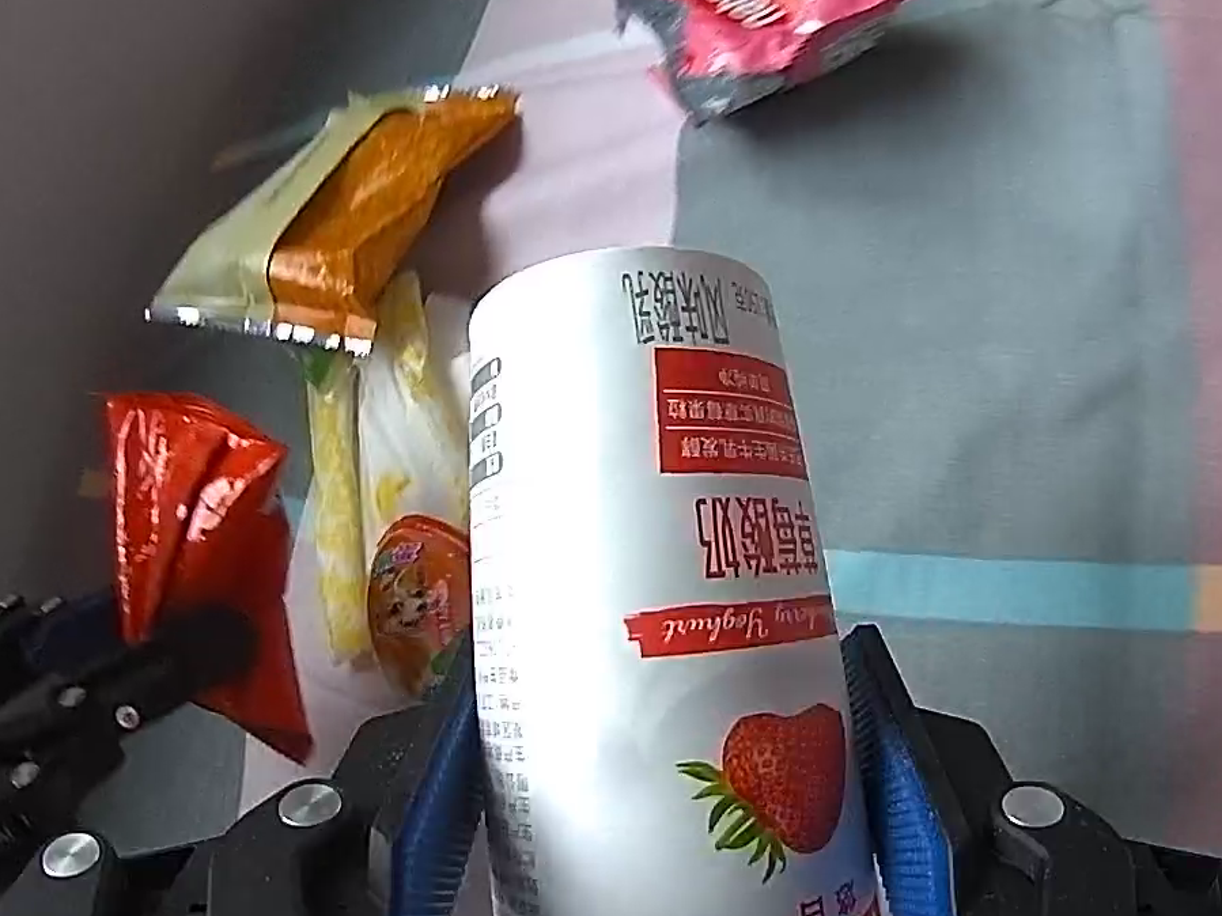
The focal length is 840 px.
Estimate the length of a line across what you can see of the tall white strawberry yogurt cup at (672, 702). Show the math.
True span ≈ 4.3 cm
Endpoints: (480, 723), (844, 685)
Apparent span = sqrt((844 - 480)^2 + (723 - 685)^2) = 366 px
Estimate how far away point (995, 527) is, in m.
0.187
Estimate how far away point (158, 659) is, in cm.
15.7
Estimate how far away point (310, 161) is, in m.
0.275
